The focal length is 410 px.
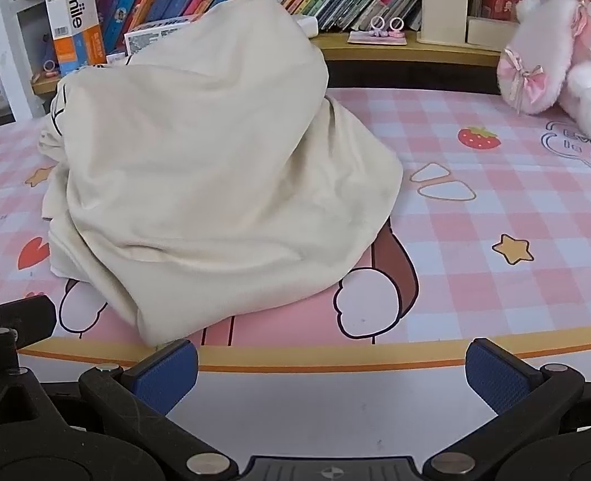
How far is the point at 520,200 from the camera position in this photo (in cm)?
25.6

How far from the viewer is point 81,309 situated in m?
0.214

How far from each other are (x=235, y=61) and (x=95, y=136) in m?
0.132

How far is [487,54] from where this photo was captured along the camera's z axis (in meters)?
0.391

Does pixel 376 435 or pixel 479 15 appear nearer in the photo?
pixel 376 435

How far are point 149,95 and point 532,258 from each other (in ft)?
0.858

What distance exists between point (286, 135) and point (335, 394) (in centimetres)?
16.6

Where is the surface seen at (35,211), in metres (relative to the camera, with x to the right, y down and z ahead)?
(-0.219, -0.024, 0.299)

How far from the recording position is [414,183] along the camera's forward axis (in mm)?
278

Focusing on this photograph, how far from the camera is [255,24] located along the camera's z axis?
30.2 cm

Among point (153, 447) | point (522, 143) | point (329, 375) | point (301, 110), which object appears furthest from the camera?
point (522, 143)

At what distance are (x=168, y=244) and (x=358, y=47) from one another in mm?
328

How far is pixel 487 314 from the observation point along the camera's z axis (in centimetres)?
18.9

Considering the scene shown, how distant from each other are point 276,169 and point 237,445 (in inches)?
6.40

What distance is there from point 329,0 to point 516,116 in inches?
10.17

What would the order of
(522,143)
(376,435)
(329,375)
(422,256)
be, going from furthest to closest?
(522,143)
(422,256)
(329,375)
(376,435)

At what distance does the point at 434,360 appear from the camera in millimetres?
174

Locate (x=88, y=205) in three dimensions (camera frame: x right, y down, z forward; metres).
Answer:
(-0.114, -0.019, 0.208)

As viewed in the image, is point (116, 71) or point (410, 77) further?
point (410, 77)

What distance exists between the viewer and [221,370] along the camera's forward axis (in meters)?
0.181

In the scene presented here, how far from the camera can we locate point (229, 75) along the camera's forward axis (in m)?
0.293

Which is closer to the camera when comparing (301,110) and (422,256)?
(422,256)

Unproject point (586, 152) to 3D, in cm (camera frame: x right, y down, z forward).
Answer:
(25.9, -8.0, 30.1)
